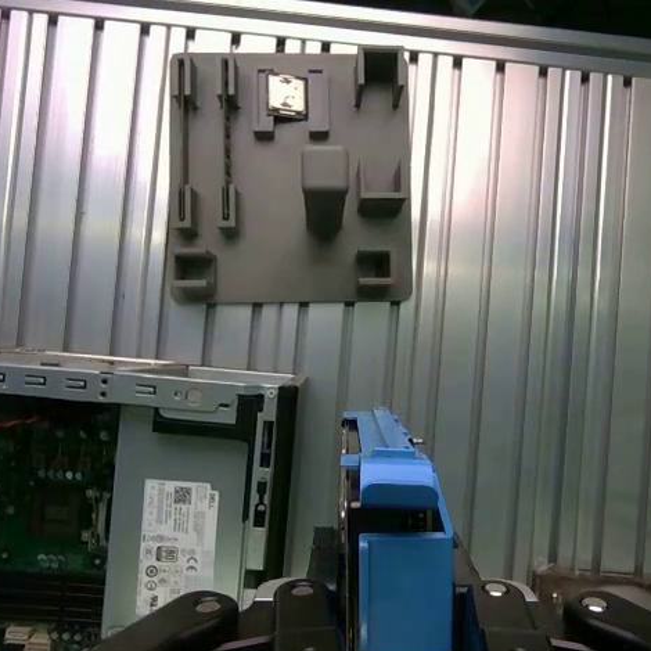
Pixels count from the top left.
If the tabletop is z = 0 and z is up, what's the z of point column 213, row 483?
It's 160 mm up.

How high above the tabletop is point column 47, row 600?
It's 23 mm up.

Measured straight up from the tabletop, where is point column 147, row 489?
It's 159 mm up.

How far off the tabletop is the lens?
The camera is at 480 mm.

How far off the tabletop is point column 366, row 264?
It's 24 mm up.

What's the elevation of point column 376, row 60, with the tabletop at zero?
Its height is 34 mm.

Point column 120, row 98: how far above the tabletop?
Its height is 0 mm.

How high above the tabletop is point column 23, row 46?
Its height is 0 mm.

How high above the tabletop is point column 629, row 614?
Its height is 380 mm.

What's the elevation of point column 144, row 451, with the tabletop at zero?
It's 159 mm up.

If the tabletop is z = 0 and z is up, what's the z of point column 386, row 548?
Its height is 364 mm.

